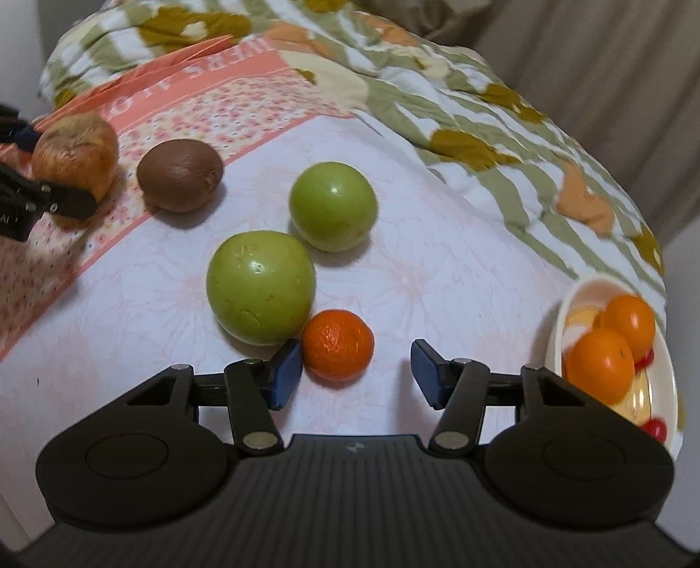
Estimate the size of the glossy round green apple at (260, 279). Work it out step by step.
Physical size ≈ 5.3 cm
Opposite edges: (260, 230), (260, 344)
Apparent size = 344 - 230 = 114 px
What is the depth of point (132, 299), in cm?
15.9
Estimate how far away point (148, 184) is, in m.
0.17
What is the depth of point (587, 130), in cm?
95.1
